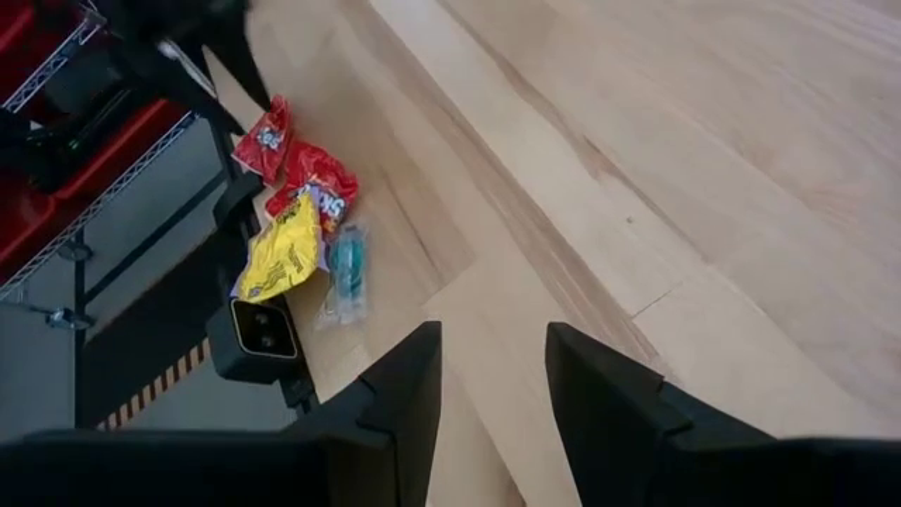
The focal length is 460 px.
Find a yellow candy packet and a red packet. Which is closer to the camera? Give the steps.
Yellow candy packet: at (286, 247), depth: about 31.5 cm
Red packet: at (261, 149), depth: about 39.2 cm
Comparison: 31.5 < 39.2
Closer: yellow candy packet
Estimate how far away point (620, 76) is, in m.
0.275
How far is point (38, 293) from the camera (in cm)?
216.8
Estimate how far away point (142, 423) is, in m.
1.547
